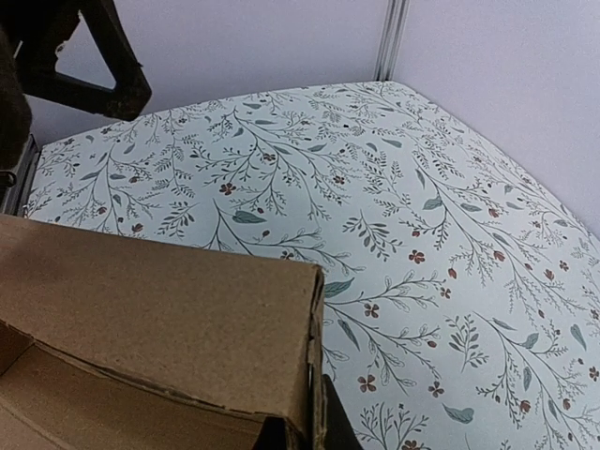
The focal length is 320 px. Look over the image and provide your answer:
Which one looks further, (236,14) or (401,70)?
(401,70)

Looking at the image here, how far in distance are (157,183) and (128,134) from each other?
14.1 cm

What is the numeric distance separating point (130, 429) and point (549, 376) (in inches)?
12.52

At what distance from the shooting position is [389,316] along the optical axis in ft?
0.81

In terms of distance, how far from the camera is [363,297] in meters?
0.26

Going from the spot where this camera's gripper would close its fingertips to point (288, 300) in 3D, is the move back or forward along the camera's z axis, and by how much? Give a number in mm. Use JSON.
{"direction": "back", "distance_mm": 20}

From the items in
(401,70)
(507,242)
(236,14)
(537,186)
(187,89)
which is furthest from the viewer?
(401,70)

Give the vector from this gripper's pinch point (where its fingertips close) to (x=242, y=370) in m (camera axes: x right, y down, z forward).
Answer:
(-0.012, -0.025, -0.039)

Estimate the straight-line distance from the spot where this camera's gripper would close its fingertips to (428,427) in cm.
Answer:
15.6

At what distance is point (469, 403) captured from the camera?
0.19 metres

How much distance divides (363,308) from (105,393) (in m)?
0.20

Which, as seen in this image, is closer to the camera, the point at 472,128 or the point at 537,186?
the point at 537,186

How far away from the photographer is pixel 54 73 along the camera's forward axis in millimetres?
104

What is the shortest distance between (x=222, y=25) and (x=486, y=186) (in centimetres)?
48.1

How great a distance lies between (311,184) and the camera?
356 millimetres

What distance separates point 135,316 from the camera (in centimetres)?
6.3

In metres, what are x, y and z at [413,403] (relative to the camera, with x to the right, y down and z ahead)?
(0.081, 0.130, 0.195)

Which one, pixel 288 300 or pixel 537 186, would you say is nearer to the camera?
pixel 288 300

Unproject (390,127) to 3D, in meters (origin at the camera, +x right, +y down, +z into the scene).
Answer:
(0.140, -0.149, 0.473)

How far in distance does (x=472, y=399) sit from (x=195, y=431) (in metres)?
0.20

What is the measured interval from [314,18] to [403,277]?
0.50 metres

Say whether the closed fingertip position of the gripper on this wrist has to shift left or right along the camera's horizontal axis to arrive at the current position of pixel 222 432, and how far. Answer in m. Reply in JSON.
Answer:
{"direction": "left", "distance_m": 0.034}

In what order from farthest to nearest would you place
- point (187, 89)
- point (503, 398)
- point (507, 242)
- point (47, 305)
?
point (187, 89), point (507, 242), point (503, 398), point (47, 305)

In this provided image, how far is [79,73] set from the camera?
1.259ft

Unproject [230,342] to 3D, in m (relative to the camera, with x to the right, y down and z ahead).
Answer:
(-0.014, 0.024, 0.061)

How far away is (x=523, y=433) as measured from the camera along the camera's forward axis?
6.74 inches

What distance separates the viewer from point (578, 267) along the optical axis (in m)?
0.30
